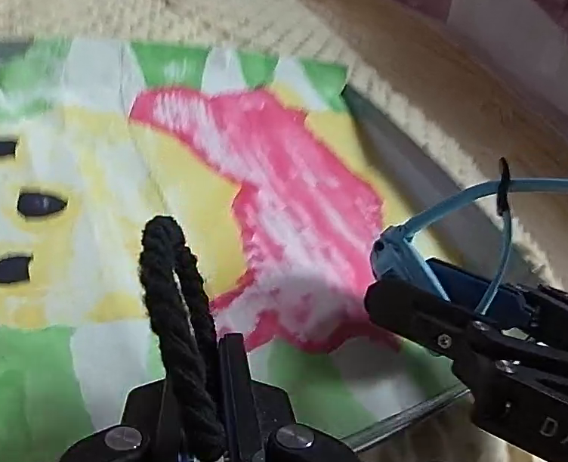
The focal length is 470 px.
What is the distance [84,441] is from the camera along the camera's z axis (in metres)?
0.07

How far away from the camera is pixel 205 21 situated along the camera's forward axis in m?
0.44

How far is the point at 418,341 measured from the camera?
0.16 m

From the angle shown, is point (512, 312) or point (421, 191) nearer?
point (512, 312)

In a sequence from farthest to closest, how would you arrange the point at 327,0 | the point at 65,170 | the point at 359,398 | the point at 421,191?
the point at 327,0 → the point at 421,191 → the point at 65,170 → the point at 359,398

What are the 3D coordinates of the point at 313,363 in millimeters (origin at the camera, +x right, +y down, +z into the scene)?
(13, 54, 187)

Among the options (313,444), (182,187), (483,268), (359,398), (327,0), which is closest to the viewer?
(313,444)

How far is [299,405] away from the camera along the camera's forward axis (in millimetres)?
169

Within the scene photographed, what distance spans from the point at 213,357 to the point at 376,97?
0.41m

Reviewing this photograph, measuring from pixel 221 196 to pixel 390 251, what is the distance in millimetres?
100

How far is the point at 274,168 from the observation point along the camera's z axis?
0.933 feet

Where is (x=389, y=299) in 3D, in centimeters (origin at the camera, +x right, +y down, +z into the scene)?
(4.1, 2.6, 17.5)

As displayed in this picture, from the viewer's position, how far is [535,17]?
92.4cm

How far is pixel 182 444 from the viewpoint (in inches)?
3.00

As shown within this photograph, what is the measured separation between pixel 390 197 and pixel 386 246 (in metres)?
0.14

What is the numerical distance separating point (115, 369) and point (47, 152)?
124 mm

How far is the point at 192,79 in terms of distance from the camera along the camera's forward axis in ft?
0.95

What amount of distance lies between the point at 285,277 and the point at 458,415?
107 millimetres

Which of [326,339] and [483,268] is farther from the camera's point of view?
[483,268]

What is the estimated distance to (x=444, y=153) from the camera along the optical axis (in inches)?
16.98

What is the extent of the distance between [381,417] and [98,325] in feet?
0.38

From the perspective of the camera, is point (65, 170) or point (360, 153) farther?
point (360, 153)

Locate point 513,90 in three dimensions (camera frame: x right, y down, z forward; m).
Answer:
(0.548, -0.320, 0.962)
